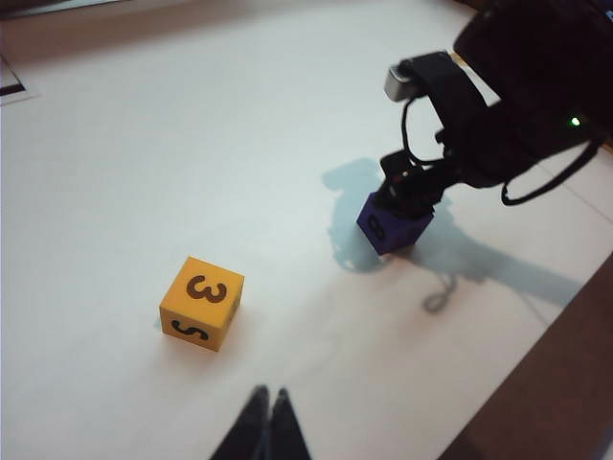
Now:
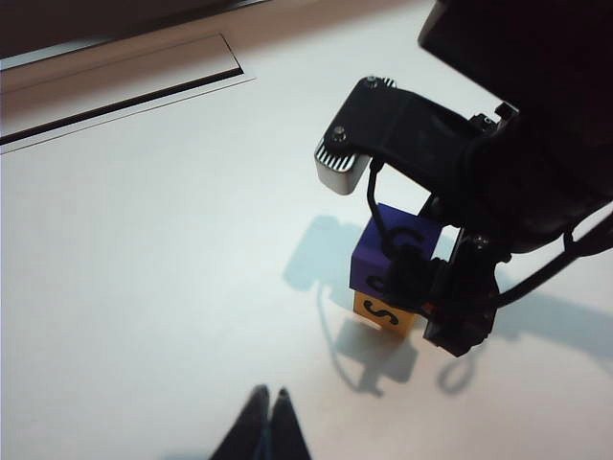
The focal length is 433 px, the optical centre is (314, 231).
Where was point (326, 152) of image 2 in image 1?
moved
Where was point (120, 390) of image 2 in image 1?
out of view
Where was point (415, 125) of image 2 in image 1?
moved
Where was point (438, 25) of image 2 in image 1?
moved
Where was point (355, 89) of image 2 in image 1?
moved
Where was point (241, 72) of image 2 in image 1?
[20, 87]
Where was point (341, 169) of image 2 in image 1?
moved
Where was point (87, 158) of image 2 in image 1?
out of view
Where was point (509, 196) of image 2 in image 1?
moved
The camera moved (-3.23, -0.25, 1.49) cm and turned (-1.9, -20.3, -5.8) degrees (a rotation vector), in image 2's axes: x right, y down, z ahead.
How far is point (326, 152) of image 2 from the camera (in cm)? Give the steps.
Match in image 1: it moved, so can't triangulate
Depth by eye ≈ 23.8 cm
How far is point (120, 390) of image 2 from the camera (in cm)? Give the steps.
Match in image 1: out of view, so can't triangulate
Depth by eye ≈ 35.4 cm
